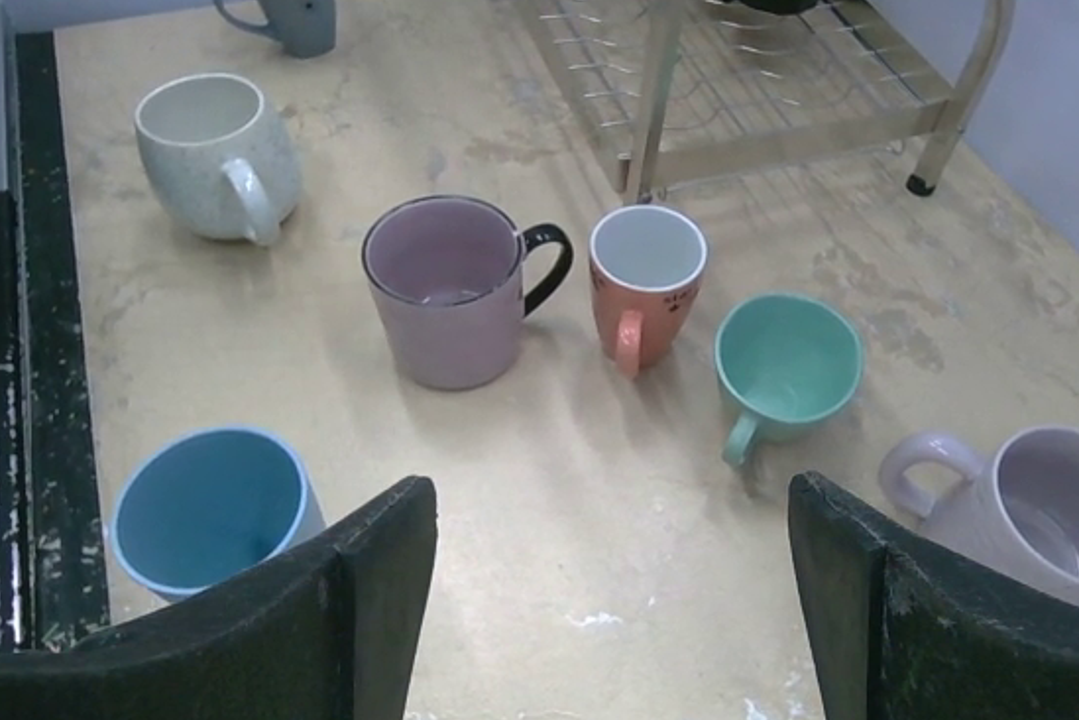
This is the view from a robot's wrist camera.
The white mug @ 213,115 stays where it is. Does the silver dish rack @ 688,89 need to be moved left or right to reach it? left
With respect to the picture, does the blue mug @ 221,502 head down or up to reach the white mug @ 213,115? up
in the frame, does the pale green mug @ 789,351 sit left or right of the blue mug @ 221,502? right
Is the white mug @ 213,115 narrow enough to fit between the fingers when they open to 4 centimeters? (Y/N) N
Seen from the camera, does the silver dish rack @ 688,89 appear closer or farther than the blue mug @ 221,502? farther
